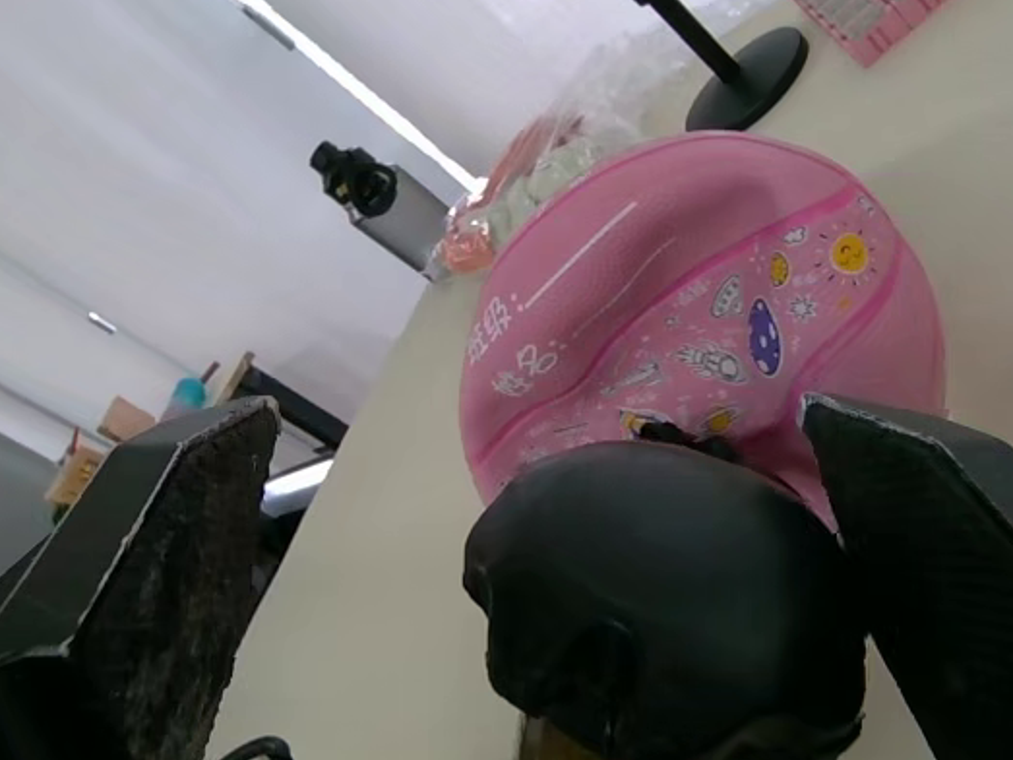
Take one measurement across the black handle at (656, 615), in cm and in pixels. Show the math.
Physical size ≈ 3.8 cm
Endpoints: (487, 659), (849, 566)
Size in pixels = sqrt((849 - 487)^2 + (659 - 566)^2) = 374 px
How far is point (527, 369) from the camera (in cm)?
28.5
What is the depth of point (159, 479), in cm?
6.7
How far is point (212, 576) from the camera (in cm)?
7.6
